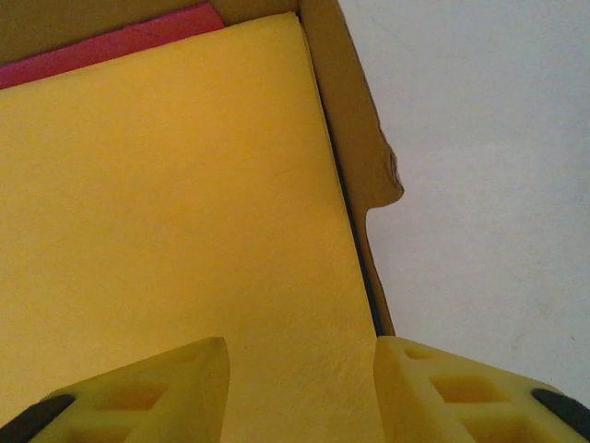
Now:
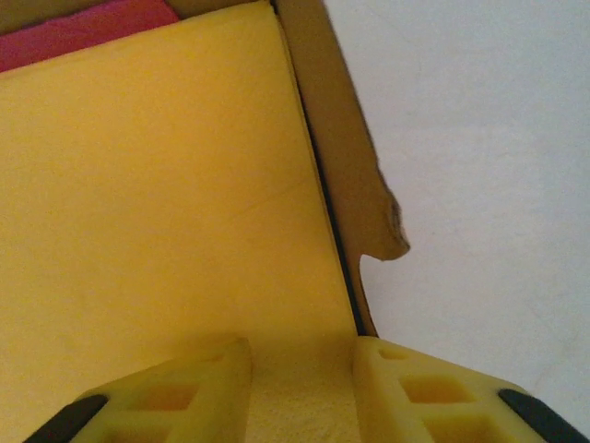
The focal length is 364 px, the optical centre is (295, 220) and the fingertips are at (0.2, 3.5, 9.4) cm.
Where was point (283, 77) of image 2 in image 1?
[304, 73]
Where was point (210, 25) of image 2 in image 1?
[248, 31]
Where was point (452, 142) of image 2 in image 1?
[445, 131]
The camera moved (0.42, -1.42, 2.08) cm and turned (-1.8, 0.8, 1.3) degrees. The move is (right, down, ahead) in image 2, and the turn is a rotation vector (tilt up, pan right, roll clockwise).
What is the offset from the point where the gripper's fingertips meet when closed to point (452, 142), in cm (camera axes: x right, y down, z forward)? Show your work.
Same point in image 1: (445, 131)
Lens distortion: small
With the camera's turn undone = (445, 131) rotated by (1.8, -0.8, -1.3) degrees = (438, 116)
Shift in y = 116 - 142 = -26 px
Pixels from centre = 116 - 220 = -104 px
Depth = (focal length * move down - pixels from centre * move ahead) / shift = (364 * (-1.42) - (-104) * 2.08) / (-26) = (-516.88 - (-216.32)) / (-26) = -300.56 / (-26) = 11.6 cm
Right of the camera = (x - centre x) * depth / focal length = (452 - 295) * 11.6 / 364 = 5.0 cm
Down from the camera = (y - centre y) * depth / focal length = (142 - 220) * 11.6 / 364 = -2.5 cm
From the fingertips = (right, down, depth) - fingertips = (5.0, -2.5, 11.6) - (0.2, 3.5, 9.4) = (4.8, -6.0, 2.2) cm
Between the fingers? no
